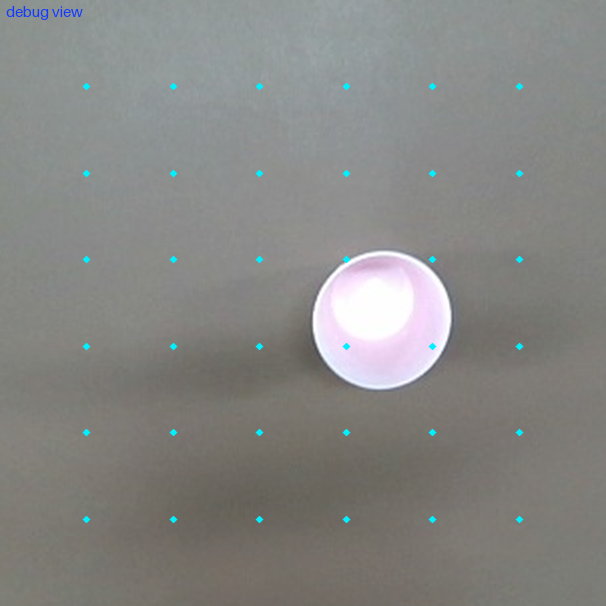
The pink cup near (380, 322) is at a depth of 50.9 cm.
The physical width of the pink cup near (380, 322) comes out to 8.8 cm.
